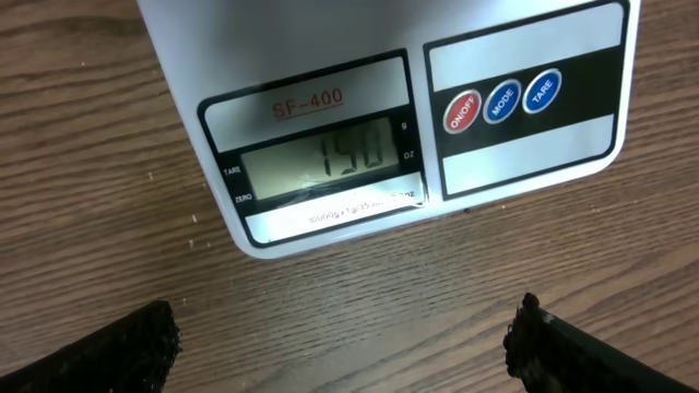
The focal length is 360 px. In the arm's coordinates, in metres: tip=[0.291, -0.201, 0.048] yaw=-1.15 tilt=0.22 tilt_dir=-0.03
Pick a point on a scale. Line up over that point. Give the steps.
Scale: pixel (382, 114)
Spot straight below the gripper: (335, 242)
Error right in the image ≈ 0.014 m
Error up in the image ≈ 0.054 m
Image right, in the arm's axes = (cos(yaw), sin(yaw)) = (cos(-1.15), sin(-1.15)) = (0.408, -0.913)
Image up, in the arm's axes = (-sin(yaw), cos(yaw)) = (0.913, 0.408)
Move = error right × image right + error up × image up = 0.014 × (0.408, -0.913) + 0.054 × (0.913, 0.408) = (0.055, 0.009) m
Target = tip + move = (0.291, -0.201) + (0.055, 0.009) = (0.346, -0.192) m
Length of the move = √(0.055² + 0.009²) = 0.056 m
Lined up before the move (within 0.02 m)? 0.056 ≥ 0.02, so no
